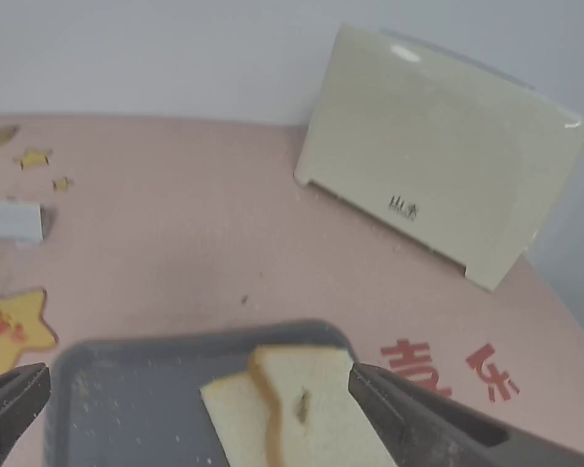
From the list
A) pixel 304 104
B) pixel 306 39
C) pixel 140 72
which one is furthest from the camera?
pixel 304 104

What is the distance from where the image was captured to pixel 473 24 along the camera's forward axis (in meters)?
0.43

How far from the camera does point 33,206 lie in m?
0.17

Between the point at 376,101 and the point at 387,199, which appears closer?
the point at 376,101

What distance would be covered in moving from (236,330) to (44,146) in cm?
28.8

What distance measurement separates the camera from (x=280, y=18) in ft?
1.18

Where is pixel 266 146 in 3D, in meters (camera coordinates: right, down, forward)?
(-0.028, -0.107, 0.391)

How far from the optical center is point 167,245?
0.22 metres

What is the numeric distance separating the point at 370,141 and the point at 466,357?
18.5cm

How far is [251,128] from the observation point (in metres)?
0.42

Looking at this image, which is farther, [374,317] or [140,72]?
[140,72]

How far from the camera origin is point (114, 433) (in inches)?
4.62

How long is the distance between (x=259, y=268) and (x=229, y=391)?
0.327ft

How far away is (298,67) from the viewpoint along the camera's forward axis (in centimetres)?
40.9

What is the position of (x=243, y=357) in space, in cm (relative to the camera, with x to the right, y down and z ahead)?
(-2.4, 6.9, 17.1)

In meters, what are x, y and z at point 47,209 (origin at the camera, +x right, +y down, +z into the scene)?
(-0.190, -0.017, 0.205)

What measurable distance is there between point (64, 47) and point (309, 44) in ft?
1.04

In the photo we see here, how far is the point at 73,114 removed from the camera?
338 mm

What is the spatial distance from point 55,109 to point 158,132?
15.5 cm

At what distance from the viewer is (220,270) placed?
0.712 feet

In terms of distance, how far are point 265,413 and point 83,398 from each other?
0.09m

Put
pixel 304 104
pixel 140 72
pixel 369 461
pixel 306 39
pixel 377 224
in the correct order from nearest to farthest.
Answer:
pixel 369 461 → pixel 377 224 → pixel 140 72 → pixel 306 39 → pixel 304 104

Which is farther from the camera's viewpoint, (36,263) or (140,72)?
(140,72)
